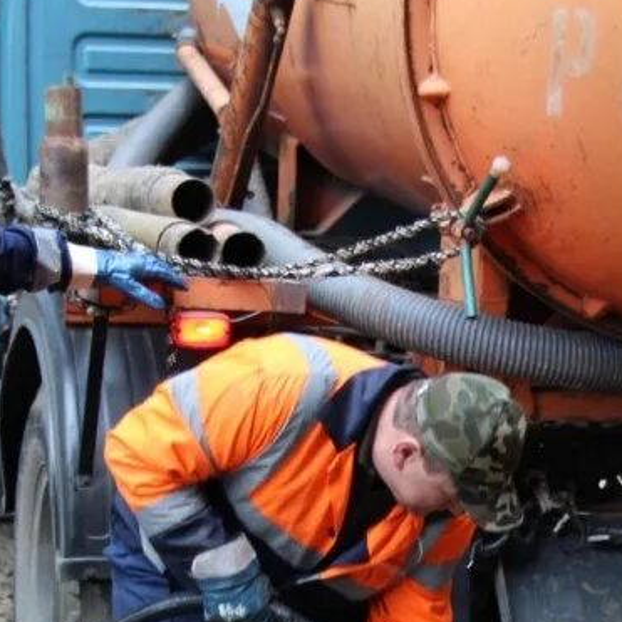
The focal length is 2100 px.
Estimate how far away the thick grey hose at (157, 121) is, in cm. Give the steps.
Edge pixels: (107, 165), (191, 81)
True size ≈ 31.3 cm
Size in the image = √((191 - 107)² + (165 - 81)²) = 119 px
Distance = focal length × true size / size in the image = 2100 × 31.3 / 119 = 552.4 cm
